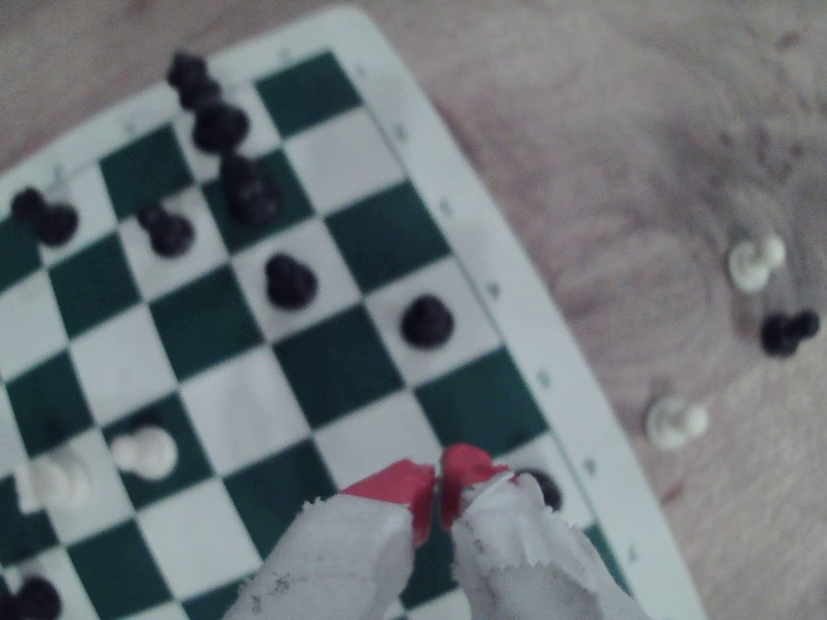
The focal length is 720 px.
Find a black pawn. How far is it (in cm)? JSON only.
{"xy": [429, 319], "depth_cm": 22.9}
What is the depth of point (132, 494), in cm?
23.6
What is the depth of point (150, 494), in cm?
23.5
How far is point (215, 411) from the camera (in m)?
0.240
